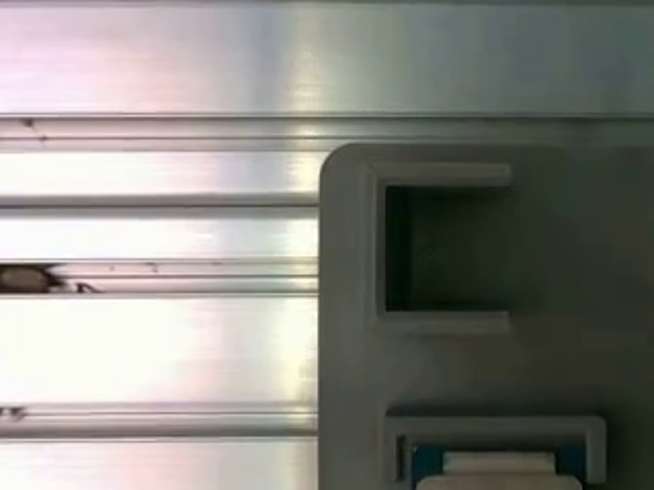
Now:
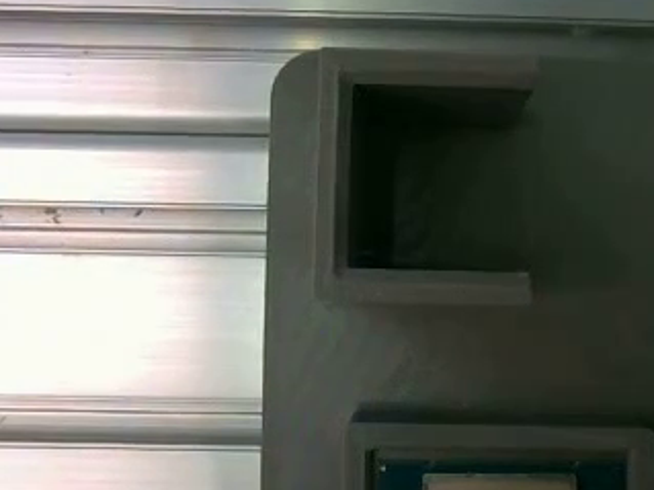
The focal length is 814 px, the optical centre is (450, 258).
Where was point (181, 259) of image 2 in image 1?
[249, 298]
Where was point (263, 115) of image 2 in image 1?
[311, 192]
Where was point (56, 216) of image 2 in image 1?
[155, 267]
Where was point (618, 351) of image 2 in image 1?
[578, 361]
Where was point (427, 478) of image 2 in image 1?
[446, 456]
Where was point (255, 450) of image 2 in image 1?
[312, 439]
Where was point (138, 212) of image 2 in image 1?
[217, 264]
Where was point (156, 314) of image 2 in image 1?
[234, 340]
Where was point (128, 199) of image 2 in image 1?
[209, 255]
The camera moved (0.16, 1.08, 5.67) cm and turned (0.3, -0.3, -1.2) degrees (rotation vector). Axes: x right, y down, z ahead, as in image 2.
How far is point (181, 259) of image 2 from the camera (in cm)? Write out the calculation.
Same point in image 1: (249, 298)
Lens distortion: small
With the camera's turn undone = (249, 298) rotated by (-0.3, 0.3, 1.2) degrees = (253, 298)
Parallax in x = 253 - 181 = 72 px
Pixels from centre = 253 - 450 = -197 px
Depth = (focal length · move right - pixels from centre · move ahead) / parallax = (814 · 0.16 - (-197) · 5.67) / 72 = (130.24 - (-1116.99)) / 72 = 1247.23 / 72 = 17.3 cm
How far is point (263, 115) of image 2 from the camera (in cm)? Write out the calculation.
Same point in image 1: (311, 192)
Lens distortion: small
With the camera's turn undone = (311, 192) rotated by (-0.3, 0.3, 1.2) degrees = (317, 193)
Parallax in y = 193 - 115 = 78 px
Pixels from centre = 193 - 258 = -65 px
Depth = (focal length · move down - pixels from centre · move ahead) / parallax = (814 · 1.08 - (-65) · 5.67) / 78 = (879.12 - (-368.55)) / 78 = 1247.67 / 78 = 16.0 cm
